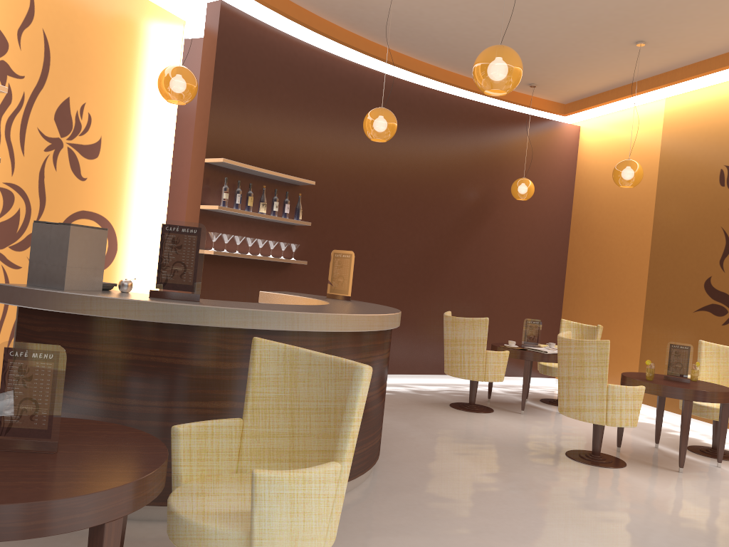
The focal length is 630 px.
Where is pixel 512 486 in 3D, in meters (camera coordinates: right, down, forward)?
(1.01, 1.45, 4.28)

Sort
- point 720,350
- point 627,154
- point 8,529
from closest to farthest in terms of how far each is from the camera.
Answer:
point 8,529, point 720,350, point 627,154

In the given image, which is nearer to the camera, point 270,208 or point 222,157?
point 222,157

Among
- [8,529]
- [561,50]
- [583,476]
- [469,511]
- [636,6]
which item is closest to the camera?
[8,529]

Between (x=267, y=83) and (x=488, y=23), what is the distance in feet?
7.71

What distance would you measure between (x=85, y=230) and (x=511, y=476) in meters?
3.25

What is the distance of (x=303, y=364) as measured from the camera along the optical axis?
8.73ft

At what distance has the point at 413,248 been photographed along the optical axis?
26.6 feet

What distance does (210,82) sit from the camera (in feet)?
19.8

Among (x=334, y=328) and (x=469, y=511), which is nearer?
(x=334, y=328)

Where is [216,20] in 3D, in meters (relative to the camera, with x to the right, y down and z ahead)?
(-1.42, -2.42, 6.04)

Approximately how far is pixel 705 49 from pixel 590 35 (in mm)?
1220

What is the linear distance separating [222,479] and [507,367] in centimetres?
690

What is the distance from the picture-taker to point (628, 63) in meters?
7.14

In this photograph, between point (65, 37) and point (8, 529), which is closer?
point (8, 529)

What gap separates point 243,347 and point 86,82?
12.2 feet

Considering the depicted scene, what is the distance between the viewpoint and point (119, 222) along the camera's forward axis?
6.13m

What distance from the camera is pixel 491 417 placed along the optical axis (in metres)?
6.48

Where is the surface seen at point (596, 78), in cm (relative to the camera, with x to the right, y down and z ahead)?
(284, -239, 774)

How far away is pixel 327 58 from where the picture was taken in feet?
23.5

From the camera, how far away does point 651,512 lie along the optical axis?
4039mm

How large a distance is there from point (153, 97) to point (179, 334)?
4027 millimetres

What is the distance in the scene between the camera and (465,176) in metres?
8.46
